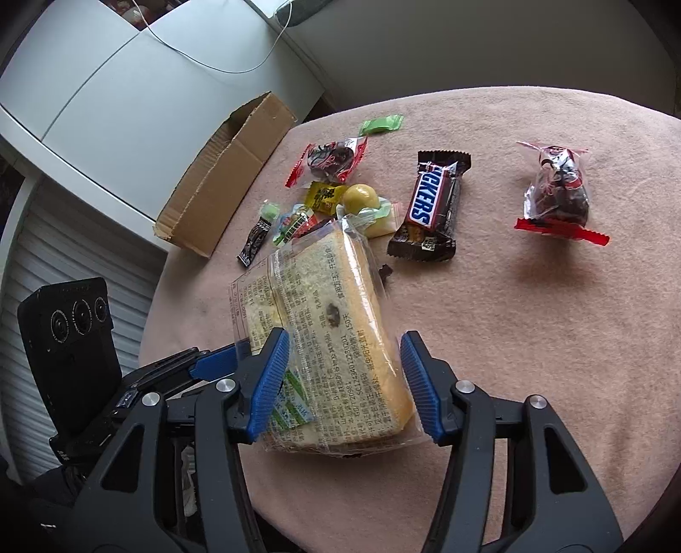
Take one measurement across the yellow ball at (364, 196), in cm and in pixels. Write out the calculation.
Physical size ≈ 2.4 cm
Opposite edges: (343, 203), (376, 193)
Apparent size = sqrt((376 - 343)^2 + (203 - 193)^2) = 34 px
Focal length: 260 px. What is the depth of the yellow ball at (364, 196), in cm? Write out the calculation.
Distance = focal length * physical size / apparent size = 260 * 2.4 / 34 = 18.4 cm
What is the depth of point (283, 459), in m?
0.140
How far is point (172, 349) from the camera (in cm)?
27.6
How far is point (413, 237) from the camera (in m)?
0.154
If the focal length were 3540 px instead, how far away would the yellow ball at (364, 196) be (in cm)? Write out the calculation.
Distance = focal length * physical size / apparent size = 3540 * 2.4 / 34 = 249.9 cm
